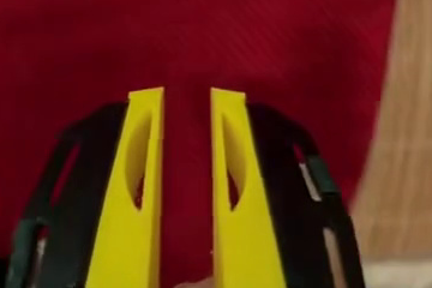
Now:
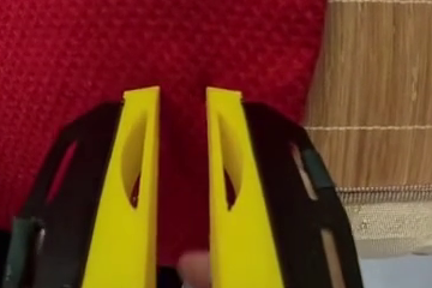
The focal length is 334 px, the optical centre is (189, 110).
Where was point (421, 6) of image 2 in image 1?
[420, 134]
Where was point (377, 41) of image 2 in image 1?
[385, 159]
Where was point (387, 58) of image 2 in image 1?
[390, 170]
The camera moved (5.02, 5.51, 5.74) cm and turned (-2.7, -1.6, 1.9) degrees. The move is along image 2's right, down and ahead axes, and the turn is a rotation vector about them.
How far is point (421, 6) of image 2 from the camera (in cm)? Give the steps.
Same point in image 1: (420, 134)
Lens distortion: too large to triangulate
Estimated depth ≈ 14.3 cm
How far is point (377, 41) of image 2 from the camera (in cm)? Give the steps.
Same point in image 1: (385, 159)
Lens distortion: too large to triangulate
Estimated depth ≈ 15.3 cm
